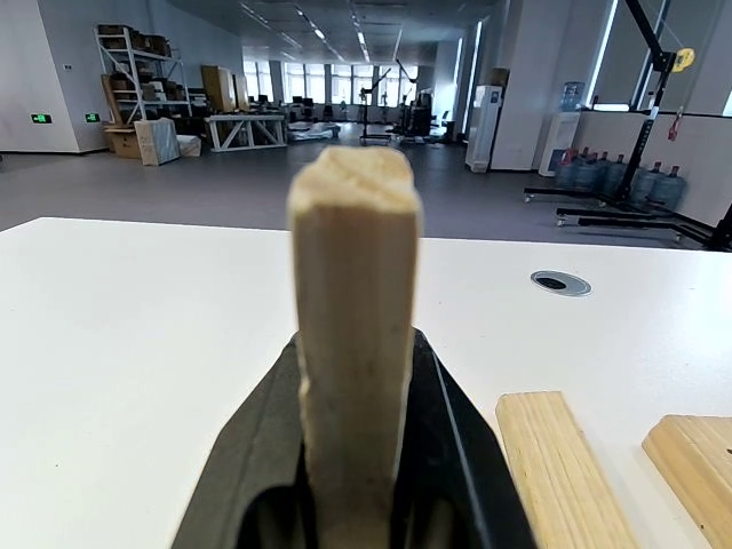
**Question:** Compute the depth of the surface at (609, 397) in camera coordinates. No need to be exact. Say it as you would aloud.
**Answer:** Twenty-three centimetres.

**Question:** Guess how far the surface at (20, 384) is from the lens. No need to be exact. Say it as you would aloud.
**Answer:** Twenty-two centimetres.

**Question:** Does the gap between the lens and the surface at (613, 329) exceed 20 centimetres?
**Answer:** Yes.

**Question:** Need to know how much deeper the surface at (36, 437) is than the surface at (60, 512). No need to be exact. Say it as you would aloud.
**Answer:** Three centimetres.

**Question:** Depth of the surface at (520, 432) from the viewer? No need to be exact. Say it as you would aloud.
**Answer:** Seventeen centimetres.

**Question:** Please estimate how far the surface at (20, 384) lies from the surface at (572, 365). No need to be exact. Say it as you would aloud.
**Answer:** Thirty-eight centimetres.

